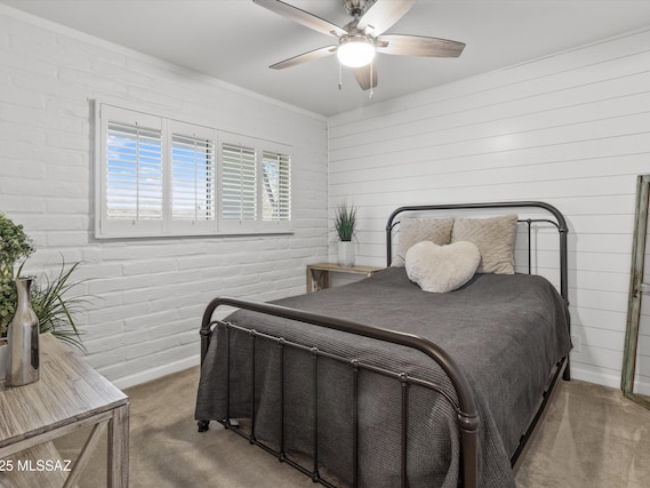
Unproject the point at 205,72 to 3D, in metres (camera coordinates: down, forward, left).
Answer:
(-1.43, 3.12, 0.99)

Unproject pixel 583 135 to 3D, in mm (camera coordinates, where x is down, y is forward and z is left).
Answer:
(-791, 2641, -1883)

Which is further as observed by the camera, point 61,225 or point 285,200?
point 285,200

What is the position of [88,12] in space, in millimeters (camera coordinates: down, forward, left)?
(-1381, 2257, 1405)

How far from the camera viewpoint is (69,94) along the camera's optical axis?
2.44 meters

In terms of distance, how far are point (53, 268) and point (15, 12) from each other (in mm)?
1515

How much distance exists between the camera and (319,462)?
1.56m

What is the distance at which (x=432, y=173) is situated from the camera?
3.45 m

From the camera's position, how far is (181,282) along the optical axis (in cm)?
303

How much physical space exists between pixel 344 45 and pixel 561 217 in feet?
6.46

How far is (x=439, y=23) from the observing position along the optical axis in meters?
2.31

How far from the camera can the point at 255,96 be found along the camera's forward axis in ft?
11.7

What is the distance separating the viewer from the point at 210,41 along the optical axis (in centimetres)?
260

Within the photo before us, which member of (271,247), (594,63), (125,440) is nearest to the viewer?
(125,440)

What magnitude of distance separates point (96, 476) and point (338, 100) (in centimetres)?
343

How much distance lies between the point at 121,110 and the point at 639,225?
359cm

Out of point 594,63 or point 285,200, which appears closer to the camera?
point 594,63

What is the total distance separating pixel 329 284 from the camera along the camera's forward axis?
4286mm

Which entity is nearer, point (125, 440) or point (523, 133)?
point (125, 440)

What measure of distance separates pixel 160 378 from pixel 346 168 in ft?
8.93

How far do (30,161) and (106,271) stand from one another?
0.80 m

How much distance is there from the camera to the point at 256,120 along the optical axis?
3598mm

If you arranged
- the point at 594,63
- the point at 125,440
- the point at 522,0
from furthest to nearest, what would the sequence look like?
the point at 594,63 → the point at 522,0 → the point at 125,440
